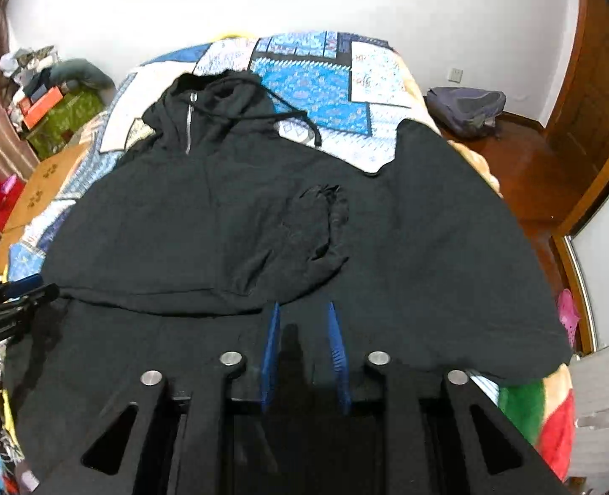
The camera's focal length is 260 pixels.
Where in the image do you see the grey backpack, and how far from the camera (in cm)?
467,107, 99.9 centimeters

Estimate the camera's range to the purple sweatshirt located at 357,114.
There isn't a purple sweatshirt in this view.

